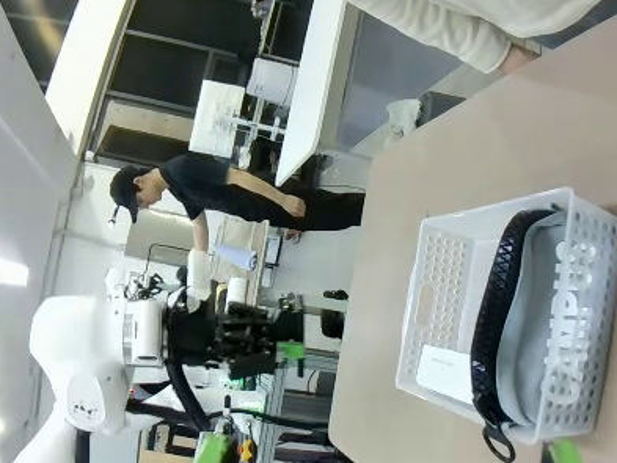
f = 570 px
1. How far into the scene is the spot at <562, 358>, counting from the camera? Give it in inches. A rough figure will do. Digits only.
18
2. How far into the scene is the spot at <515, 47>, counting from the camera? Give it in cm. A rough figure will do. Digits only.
73
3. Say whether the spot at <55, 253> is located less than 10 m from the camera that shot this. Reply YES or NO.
YES.
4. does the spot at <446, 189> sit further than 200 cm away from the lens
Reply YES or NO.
NO.
